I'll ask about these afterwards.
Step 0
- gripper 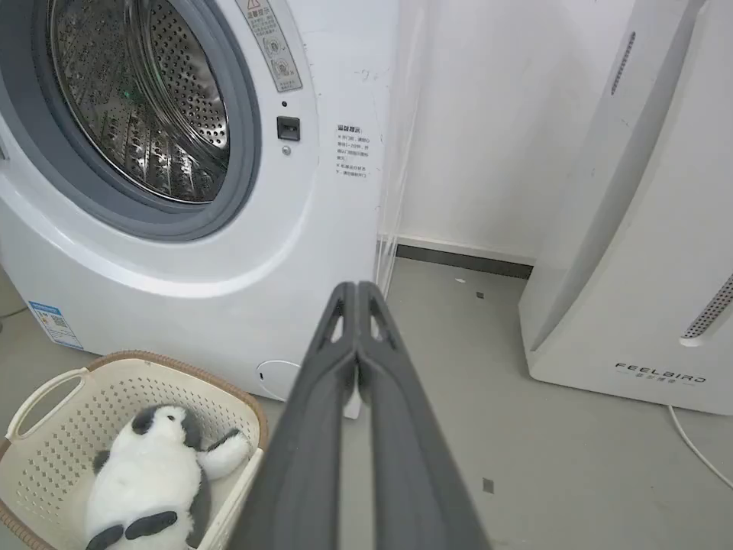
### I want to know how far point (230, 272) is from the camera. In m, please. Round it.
0.49 meters

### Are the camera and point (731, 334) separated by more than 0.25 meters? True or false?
true

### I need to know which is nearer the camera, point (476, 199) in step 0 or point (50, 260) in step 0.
point (50, 260) in step 0

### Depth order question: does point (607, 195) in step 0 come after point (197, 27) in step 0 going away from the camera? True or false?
true

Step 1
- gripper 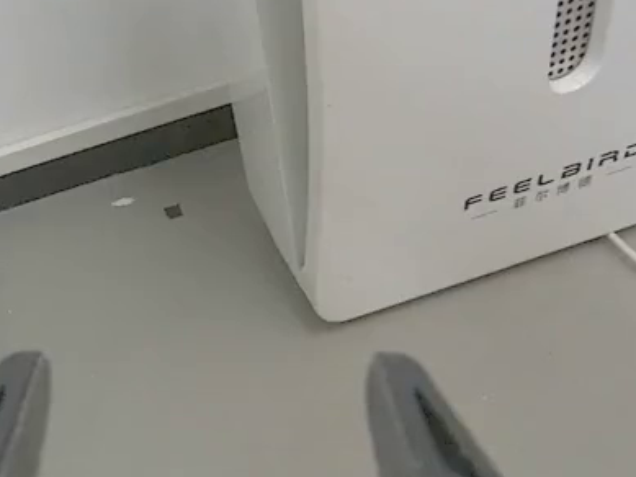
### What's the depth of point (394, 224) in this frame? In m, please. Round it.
0.61 meters

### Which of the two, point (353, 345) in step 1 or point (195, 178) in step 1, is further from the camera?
point (195, 178) in step 1

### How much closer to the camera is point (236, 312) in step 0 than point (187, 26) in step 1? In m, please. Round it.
0.32 meters

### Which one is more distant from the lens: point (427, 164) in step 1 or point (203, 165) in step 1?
point (203, 165) in step 1

